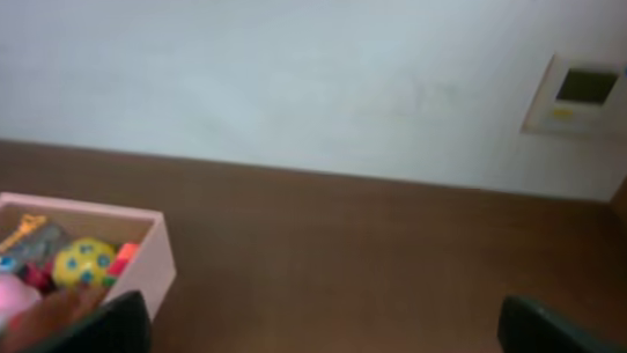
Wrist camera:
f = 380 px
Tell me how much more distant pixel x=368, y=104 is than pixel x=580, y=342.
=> Close to 55.7 cm.
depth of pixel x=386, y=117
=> About 63.5 cm.
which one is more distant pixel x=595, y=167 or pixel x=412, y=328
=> Pixel x=595, y=167.
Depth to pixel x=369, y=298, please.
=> I'd estimate 48.0 cm.
